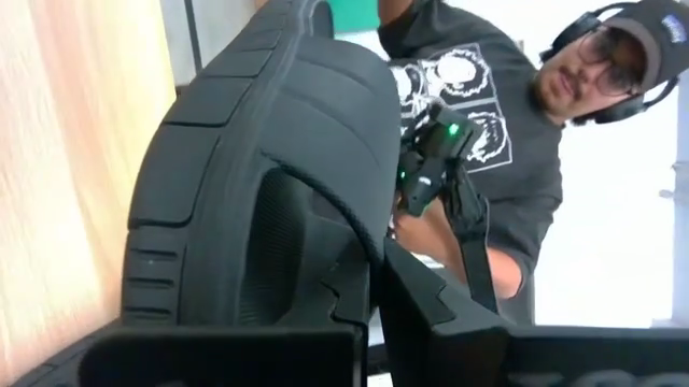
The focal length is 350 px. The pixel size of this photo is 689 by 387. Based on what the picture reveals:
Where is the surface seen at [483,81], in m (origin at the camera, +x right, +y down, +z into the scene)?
(0.250, -0.210, 0.633)

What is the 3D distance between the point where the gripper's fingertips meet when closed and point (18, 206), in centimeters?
19.7

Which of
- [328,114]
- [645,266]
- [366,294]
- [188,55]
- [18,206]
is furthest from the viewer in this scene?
[645,266]

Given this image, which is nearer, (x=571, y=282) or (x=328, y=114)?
(x=328, y=114)

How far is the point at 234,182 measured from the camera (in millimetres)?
83

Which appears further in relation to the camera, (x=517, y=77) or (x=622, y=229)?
(x=622, y=229)

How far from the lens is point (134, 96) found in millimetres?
261

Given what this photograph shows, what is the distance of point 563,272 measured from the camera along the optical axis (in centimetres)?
256.1

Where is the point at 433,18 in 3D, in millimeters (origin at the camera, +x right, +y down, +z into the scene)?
(161, -330, 644)

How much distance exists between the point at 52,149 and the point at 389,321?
0.223 m

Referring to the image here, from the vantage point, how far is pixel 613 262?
251.8 centimetres

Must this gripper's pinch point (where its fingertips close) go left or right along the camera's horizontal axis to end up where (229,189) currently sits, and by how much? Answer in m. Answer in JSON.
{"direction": "left", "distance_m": 0.038}

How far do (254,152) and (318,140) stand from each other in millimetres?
18

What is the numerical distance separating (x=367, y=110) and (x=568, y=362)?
0.295 ft

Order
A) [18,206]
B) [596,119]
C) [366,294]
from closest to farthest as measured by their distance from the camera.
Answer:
[366,294]
[18,206]
[596,119]

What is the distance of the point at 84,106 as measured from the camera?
221 mm

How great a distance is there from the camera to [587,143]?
8.279 feet

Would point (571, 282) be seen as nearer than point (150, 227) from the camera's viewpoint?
No

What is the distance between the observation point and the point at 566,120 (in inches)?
24.85

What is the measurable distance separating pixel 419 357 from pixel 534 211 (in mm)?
633

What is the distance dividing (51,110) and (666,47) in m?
0.710

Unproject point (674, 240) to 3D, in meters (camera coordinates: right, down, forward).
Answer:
(2.337, 0.315, 2.460)

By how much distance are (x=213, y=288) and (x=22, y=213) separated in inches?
6.92

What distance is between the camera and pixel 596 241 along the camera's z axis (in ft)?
8.293

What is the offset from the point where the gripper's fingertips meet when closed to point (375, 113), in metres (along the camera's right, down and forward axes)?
(-0.001, -0.046, 0.005)

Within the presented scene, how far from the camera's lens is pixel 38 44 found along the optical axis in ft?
0.645

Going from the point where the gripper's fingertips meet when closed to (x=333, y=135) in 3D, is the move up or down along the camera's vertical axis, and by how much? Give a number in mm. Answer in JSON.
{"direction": "up", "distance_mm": 36}
